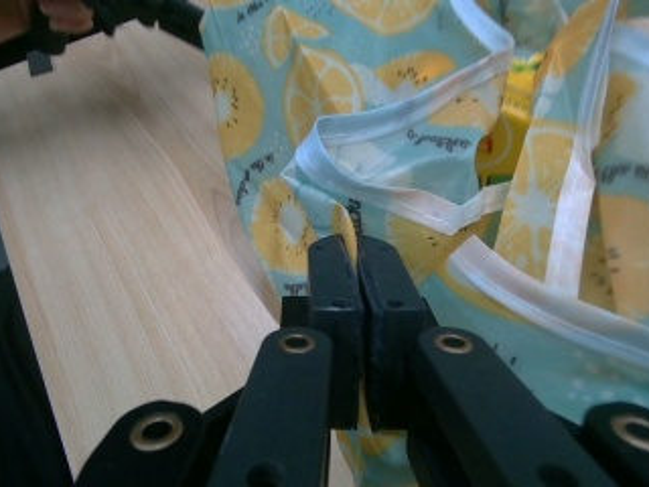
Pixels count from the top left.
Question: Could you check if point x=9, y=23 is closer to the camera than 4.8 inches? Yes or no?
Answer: No.

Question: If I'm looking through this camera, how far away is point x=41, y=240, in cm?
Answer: Approximately 27.1 centimeters.

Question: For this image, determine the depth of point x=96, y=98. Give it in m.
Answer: Approximately 0.364 meters.

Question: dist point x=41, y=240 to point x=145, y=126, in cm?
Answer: Approximately 11.6 centimeters.

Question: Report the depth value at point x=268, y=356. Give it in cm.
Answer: Approximately 6.7 centimeters.

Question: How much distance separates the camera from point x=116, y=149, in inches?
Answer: Approximately 12.6 inches.

